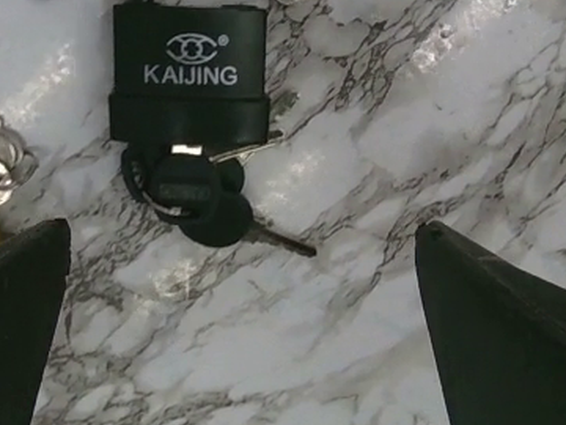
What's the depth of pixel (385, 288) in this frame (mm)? 286 mm
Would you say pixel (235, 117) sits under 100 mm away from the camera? no
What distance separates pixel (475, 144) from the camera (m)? 0.264 m
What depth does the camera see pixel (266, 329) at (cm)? 28.4 cm
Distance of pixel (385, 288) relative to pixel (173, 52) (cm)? 14.7 cm
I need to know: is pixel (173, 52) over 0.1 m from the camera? yes
